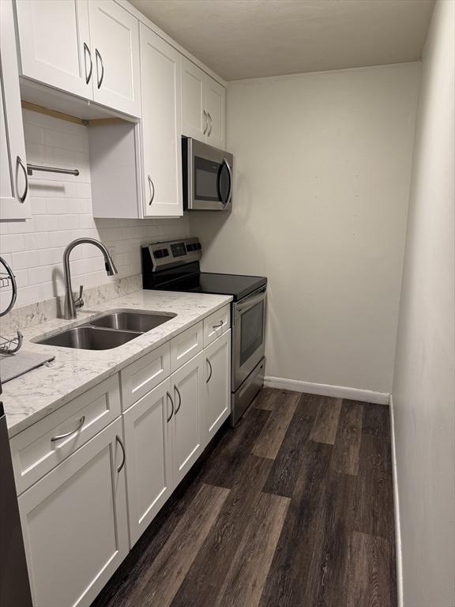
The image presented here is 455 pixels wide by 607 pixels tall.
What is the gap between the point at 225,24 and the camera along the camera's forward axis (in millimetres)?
2143

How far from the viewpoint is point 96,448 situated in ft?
4.61

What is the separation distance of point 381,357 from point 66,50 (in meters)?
2.68

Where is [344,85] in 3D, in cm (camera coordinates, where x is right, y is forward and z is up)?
(79, 285, 147)

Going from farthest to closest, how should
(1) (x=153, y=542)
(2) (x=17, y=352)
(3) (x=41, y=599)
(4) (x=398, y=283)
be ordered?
(4) (x=398, y=283) → (1) (x=153, y=542) → (2) (x=17, y=352) → (3) (x=41, y=599)

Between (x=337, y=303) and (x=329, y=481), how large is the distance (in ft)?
4.34

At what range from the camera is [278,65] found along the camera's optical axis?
2.78m

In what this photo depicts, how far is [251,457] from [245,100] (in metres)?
2.47

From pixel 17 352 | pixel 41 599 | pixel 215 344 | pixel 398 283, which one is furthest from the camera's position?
pixel 398 283

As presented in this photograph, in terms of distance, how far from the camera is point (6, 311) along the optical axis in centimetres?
145

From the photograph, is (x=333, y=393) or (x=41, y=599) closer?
(x=41, y=599)

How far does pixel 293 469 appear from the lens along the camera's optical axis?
7.88ft

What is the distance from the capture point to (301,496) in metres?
2.18

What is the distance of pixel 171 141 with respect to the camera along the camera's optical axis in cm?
240

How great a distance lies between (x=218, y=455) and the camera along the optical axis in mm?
2520

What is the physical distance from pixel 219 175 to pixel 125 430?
1.97 metres

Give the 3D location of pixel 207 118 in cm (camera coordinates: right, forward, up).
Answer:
(-14, 286, 125)

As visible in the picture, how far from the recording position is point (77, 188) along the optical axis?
2.16m

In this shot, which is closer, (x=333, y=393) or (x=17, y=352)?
(x=17, y=352)

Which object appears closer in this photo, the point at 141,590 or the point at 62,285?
the point at 141,590

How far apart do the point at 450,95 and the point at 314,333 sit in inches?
86.4

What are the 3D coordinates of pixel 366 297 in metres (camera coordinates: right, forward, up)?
(1.00, 3.06, 0.04)

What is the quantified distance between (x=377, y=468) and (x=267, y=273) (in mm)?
1575
